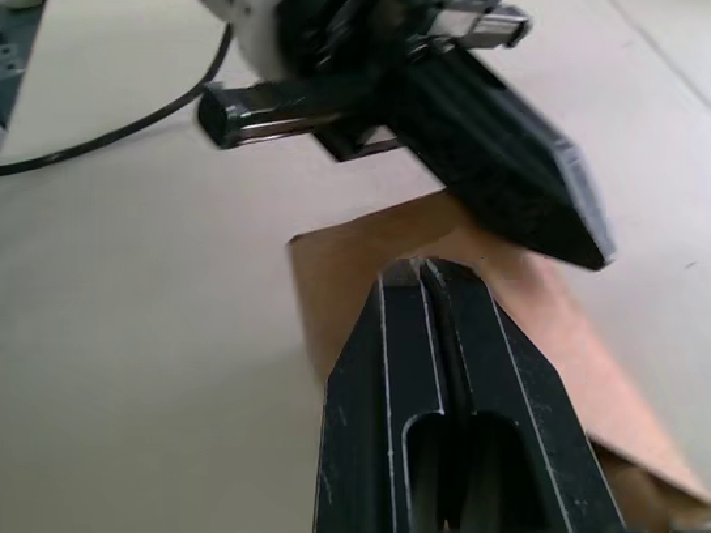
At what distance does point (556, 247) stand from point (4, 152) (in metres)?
0.252

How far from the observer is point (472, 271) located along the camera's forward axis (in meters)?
0.094

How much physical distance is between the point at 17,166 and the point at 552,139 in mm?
234

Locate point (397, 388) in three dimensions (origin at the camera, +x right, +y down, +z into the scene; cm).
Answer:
(0.5, 1.5, 6.3)

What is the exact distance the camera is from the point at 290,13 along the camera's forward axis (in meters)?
0.132

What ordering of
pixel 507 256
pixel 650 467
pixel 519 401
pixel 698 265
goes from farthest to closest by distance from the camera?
pixel 698 265 > pixel 507 256 > pixel 650 467 > pixel 519 401

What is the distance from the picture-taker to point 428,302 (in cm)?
7.7

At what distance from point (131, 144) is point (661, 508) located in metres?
0.248

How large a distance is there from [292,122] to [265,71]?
0.107ft

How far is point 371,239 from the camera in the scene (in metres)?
0.126

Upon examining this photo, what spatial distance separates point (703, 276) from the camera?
21.0cm

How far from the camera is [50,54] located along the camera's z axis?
291 mm

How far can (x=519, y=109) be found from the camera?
0.417ft

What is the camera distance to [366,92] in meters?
0.139

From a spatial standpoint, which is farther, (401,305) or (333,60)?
(333,60)

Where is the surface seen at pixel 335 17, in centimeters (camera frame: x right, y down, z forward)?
(-0.5, -6.5, 13.0)

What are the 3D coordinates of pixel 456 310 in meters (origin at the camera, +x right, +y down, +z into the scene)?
(0.015, 0.006, 0.074)

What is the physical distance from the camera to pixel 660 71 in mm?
288

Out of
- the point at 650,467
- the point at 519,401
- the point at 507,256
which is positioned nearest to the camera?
the point at 519,401

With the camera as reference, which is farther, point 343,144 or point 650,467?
point 343,144

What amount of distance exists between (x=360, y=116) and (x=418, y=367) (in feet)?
0.321

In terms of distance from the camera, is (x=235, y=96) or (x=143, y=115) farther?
(x=143, y=115)
